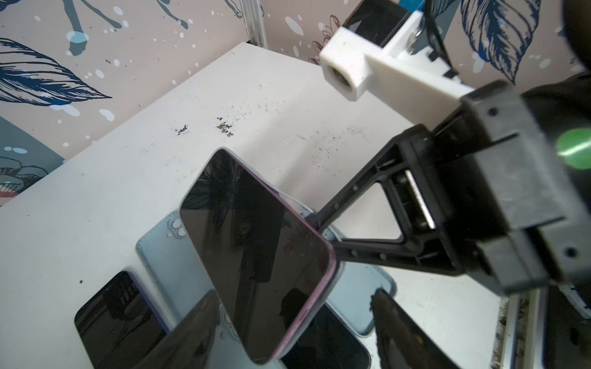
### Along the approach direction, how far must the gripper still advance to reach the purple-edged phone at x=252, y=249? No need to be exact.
Estimated 0.04 m.

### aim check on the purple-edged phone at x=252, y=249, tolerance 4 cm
yes

